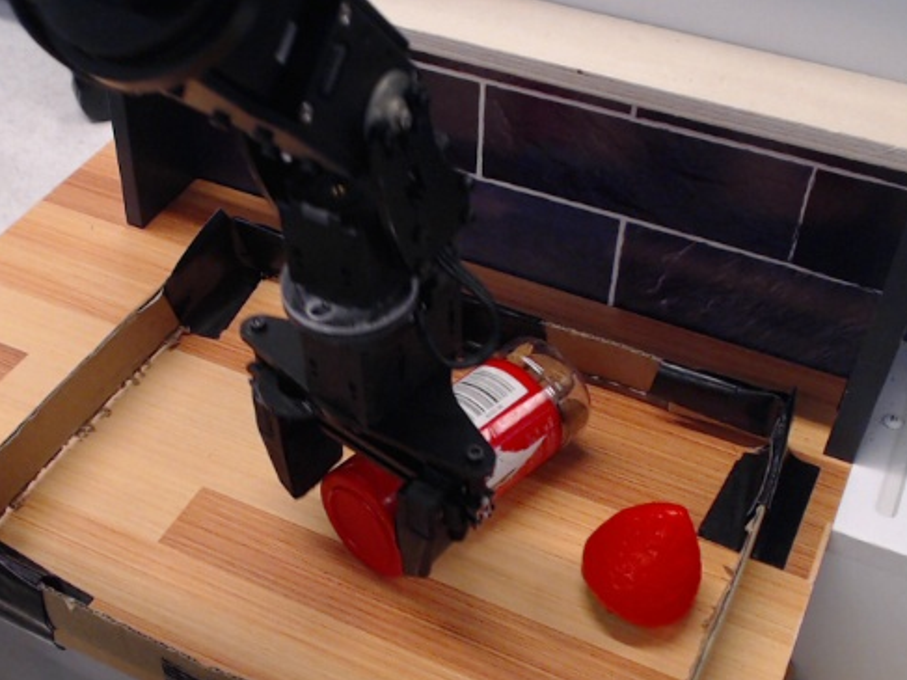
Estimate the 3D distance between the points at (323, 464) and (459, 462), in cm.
9.3
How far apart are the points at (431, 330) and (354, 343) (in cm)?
3.4
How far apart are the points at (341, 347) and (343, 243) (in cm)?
4.0
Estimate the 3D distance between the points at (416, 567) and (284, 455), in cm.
6.1
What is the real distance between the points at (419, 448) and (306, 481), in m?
0.084
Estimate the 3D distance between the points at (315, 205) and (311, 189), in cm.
0.7
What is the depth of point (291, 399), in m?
0.381
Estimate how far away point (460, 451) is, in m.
0.340
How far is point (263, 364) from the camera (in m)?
0.390
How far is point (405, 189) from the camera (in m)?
0.284
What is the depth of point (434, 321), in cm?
34.5
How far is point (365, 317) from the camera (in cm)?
31.4
